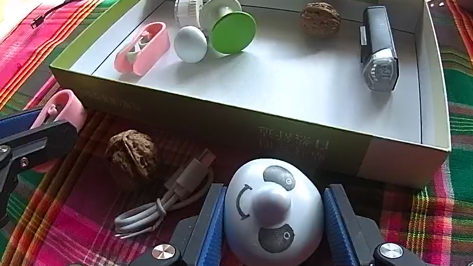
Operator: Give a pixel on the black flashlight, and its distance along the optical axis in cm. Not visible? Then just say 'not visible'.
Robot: (378, 48), 17.6 centimeters
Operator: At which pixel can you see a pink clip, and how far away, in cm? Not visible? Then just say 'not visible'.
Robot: (141, 47), 20.8 centimeters
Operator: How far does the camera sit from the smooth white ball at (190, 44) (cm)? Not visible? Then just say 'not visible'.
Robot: 19.9 centimeters
